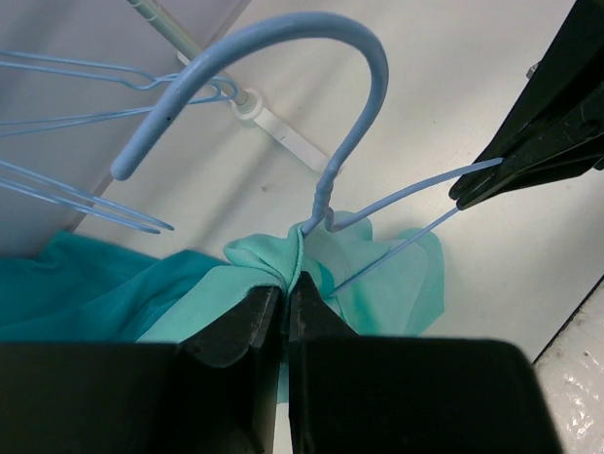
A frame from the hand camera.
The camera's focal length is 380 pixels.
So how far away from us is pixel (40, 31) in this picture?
about 20.0 inches
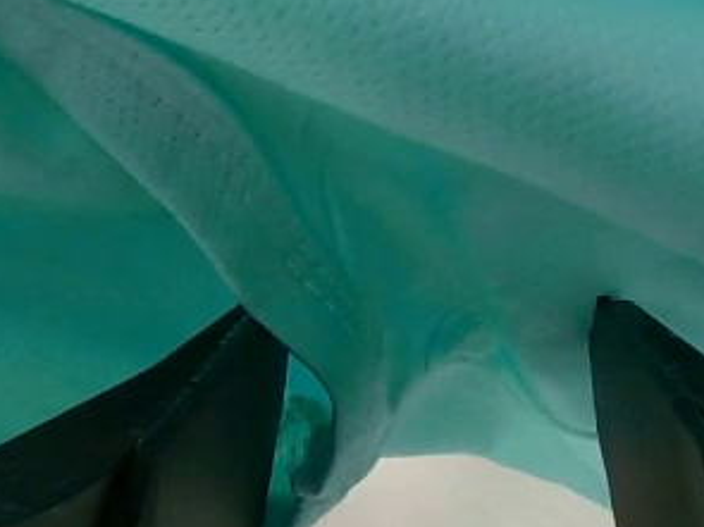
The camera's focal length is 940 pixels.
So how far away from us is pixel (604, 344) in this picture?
about 5.4 inches
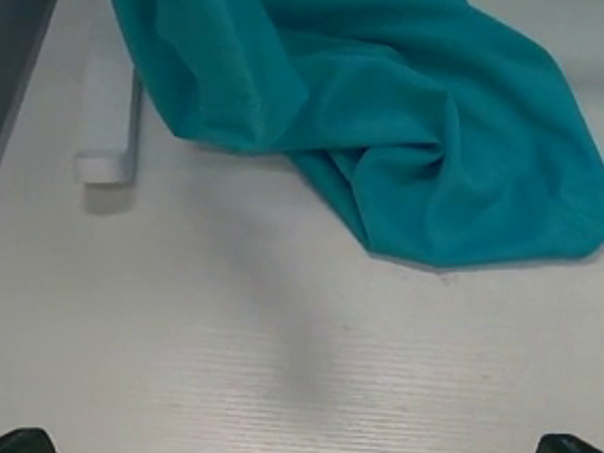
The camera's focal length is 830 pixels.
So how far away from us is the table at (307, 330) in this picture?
about 17.3 inches
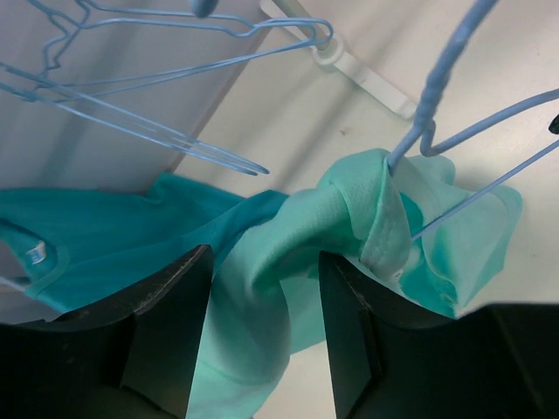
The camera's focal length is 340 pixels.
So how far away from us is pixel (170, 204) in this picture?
about 28.3 inches
